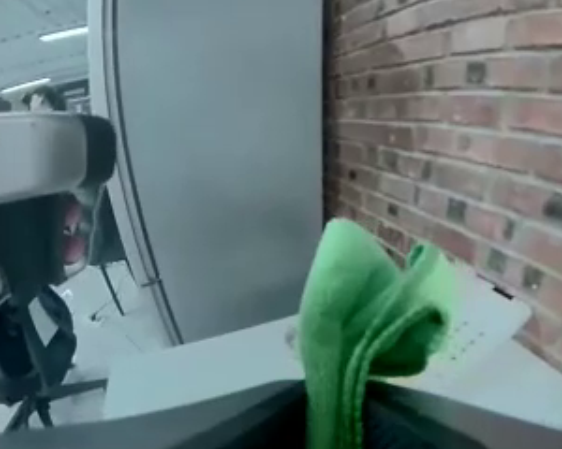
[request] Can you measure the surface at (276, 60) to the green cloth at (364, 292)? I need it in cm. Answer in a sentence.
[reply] That's roughly 71.5cm.
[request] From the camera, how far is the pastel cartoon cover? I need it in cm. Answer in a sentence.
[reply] I can't tell, because I don't see any pastel cartoon cover.
